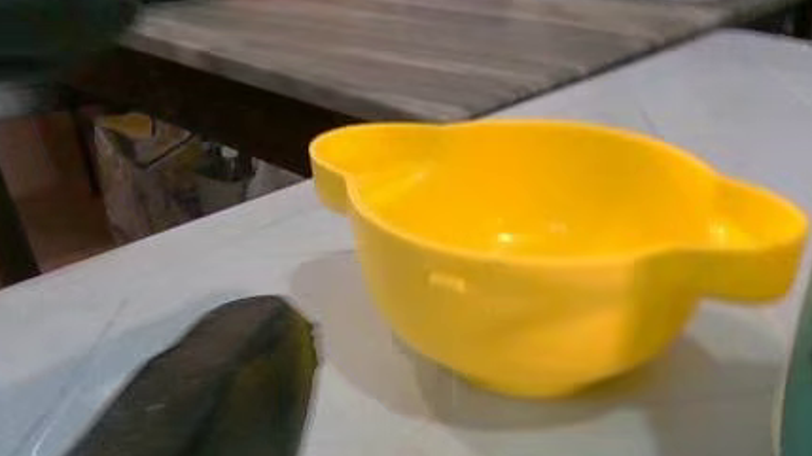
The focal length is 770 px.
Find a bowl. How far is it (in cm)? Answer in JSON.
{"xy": [481, 265], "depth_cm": 17.3}
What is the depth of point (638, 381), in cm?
22.6
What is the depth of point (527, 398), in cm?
21.6
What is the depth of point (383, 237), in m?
0.187
